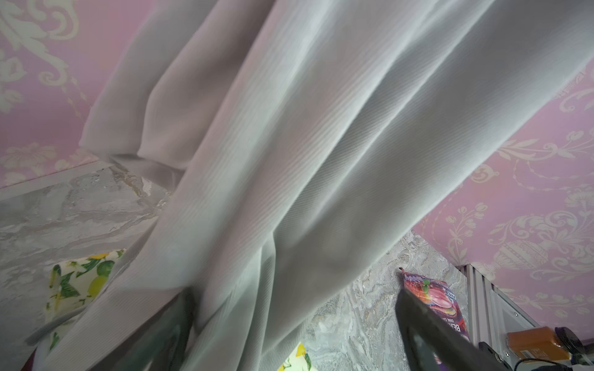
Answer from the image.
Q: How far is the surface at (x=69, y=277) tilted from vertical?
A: 43°
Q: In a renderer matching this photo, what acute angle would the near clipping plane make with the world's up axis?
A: 42°
